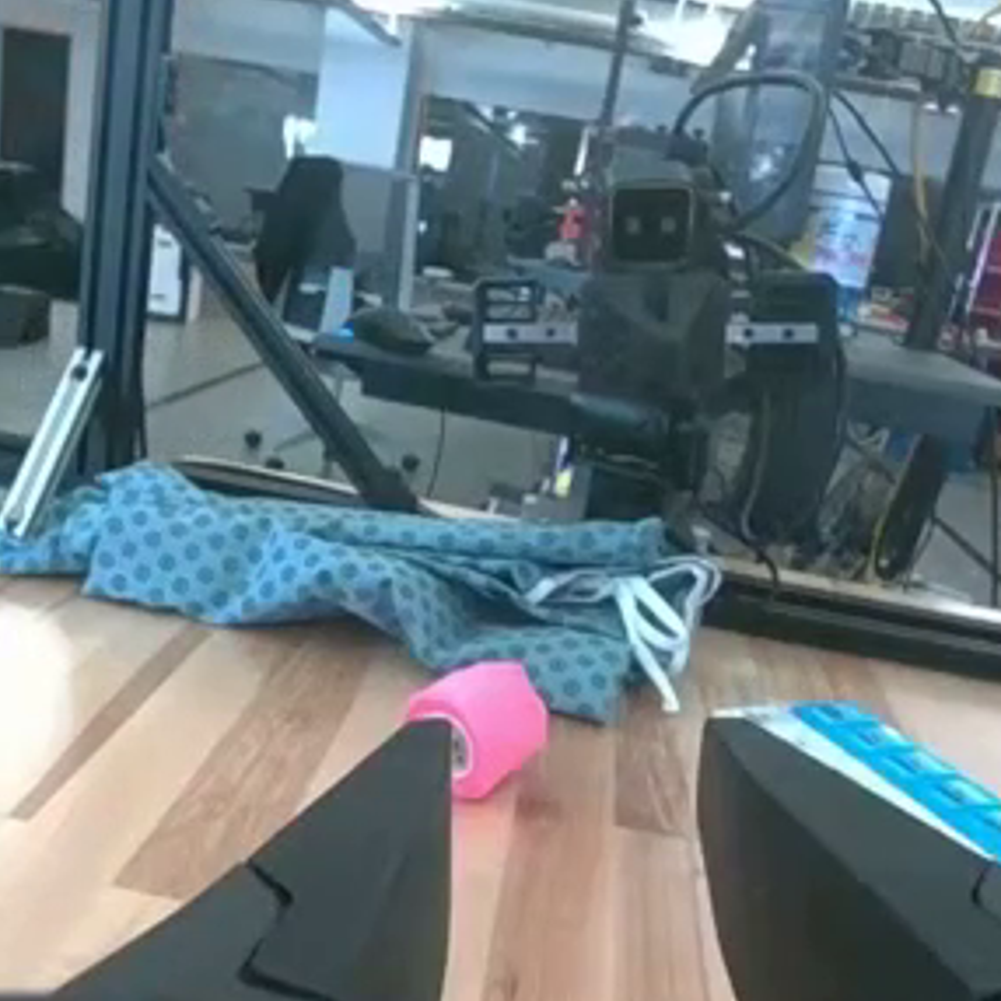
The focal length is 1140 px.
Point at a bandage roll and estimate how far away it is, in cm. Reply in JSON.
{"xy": [491, 712], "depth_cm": 49.9}
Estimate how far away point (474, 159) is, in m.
4.214
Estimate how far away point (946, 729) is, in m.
0.659
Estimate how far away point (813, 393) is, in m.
0.620
